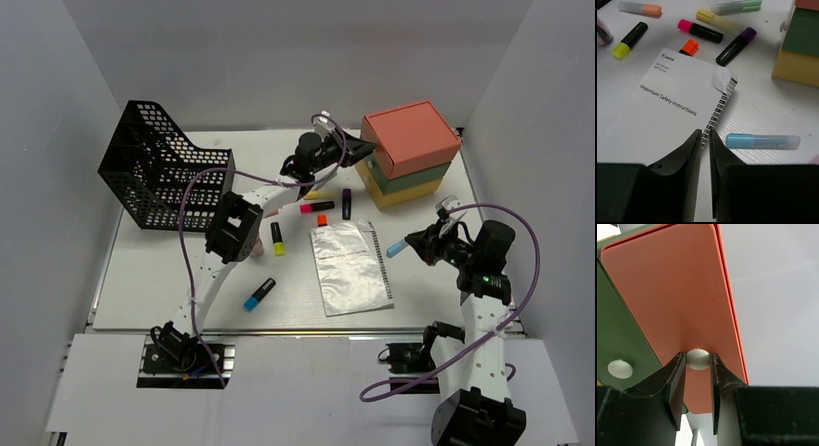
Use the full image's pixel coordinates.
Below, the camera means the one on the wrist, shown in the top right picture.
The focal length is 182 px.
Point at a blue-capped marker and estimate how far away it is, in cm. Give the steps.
Pixel: (763, 141)
Edges: (725, 140), (800, 142)
Apparent span = sqrt((800 - 725)^2 + (142 - 140)^2) = 75 px
True span ≈ 11.8 cm
Depth = focal length * true span / apparent span = 182 * 11.8 / 75 = 28.6 cm
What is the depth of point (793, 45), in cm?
26.7
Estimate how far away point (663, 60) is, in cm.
36.4
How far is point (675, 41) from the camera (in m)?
0.41
